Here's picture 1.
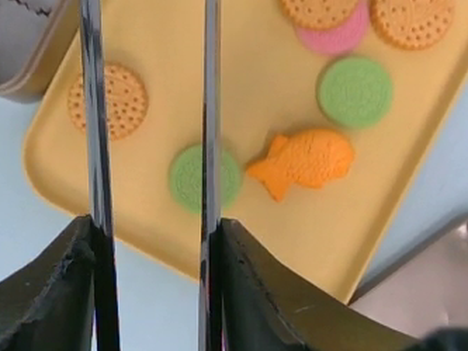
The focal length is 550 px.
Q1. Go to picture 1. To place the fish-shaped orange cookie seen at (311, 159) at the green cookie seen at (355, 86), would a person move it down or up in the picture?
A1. up

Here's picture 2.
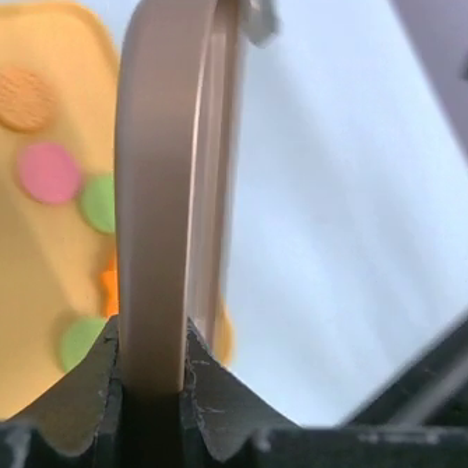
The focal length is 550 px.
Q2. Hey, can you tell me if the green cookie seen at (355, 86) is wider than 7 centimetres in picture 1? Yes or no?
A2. no

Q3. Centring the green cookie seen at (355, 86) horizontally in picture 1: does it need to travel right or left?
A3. left

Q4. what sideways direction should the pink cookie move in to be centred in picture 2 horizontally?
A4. right

